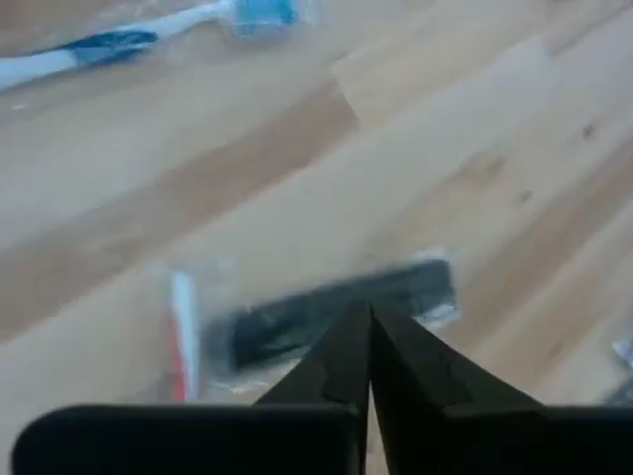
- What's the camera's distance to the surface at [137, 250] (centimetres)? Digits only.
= 17.7
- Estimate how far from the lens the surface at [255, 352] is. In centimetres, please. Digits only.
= 18.7
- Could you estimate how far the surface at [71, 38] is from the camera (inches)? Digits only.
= 7.0
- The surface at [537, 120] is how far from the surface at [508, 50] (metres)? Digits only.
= 0.046
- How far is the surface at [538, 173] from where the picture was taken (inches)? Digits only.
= 10.0
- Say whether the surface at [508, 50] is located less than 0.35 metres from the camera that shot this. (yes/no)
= Yes
